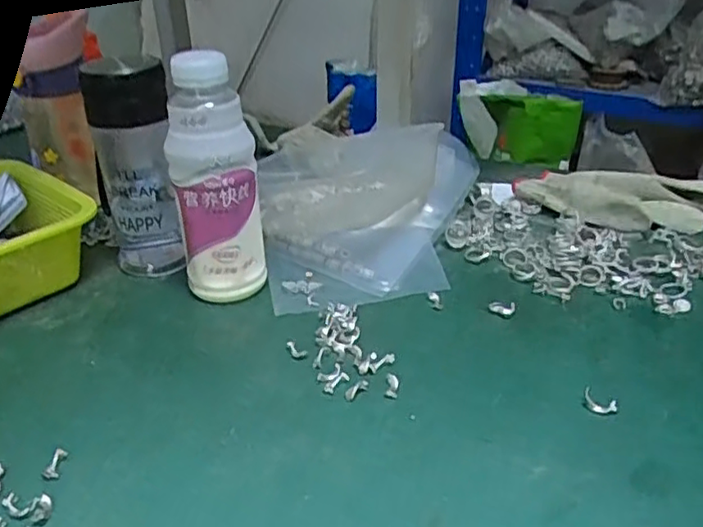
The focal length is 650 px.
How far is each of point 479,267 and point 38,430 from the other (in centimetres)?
37.4

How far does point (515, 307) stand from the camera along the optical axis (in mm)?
517

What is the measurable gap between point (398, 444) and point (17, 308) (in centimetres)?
33.2

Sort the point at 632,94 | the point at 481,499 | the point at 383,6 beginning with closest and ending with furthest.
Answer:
the point at 481,499 → the point at 383,6 → the point at 632,94

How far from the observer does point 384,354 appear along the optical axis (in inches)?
18.29

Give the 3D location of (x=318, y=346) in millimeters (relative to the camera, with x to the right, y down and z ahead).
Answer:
(-25, 62, 482)

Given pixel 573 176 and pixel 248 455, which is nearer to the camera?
pixel 248 455

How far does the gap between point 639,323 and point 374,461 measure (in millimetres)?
251

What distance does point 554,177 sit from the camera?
67.6cm

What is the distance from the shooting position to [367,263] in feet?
1.864

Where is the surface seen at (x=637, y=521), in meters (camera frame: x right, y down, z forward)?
(0.152, 0.137, 0.343)

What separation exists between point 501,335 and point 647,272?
6.36 inches

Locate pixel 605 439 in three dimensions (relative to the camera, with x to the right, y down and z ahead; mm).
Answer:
(156, 108, 396)

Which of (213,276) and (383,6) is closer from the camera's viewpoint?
(213,276)

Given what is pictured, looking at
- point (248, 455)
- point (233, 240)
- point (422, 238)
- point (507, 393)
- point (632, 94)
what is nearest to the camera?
point (248, 455)

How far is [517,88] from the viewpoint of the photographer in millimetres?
1602

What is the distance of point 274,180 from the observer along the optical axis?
69.4 cm

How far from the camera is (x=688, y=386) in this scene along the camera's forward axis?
17.06 inches

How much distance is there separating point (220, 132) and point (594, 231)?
37.4 cm

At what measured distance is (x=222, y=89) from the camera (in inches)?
18.36

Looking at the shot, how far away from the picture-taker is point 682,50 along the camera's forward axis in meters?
1.668

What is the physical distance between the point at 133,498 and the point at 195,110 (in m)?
0.261

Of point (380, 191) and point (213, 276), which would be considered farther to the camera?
point (380, 191)
